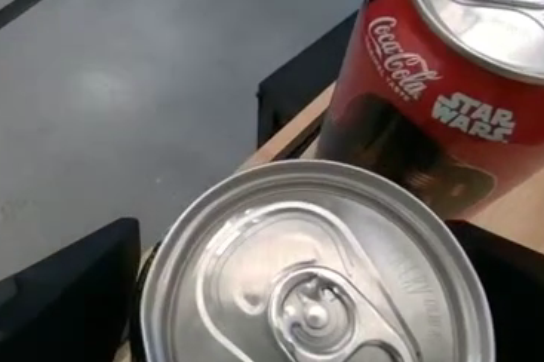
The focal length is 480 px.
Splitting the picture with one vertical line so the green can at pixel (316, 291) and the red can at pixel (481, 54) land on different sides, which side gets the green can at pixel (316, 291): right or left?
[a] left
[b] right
a
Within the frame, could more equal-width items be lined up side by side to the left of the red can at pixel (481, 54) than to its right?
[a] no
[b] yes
b
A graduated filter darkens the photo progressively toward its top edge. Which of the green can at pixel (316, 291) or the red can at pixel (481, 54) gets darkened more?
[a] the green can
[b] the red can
b
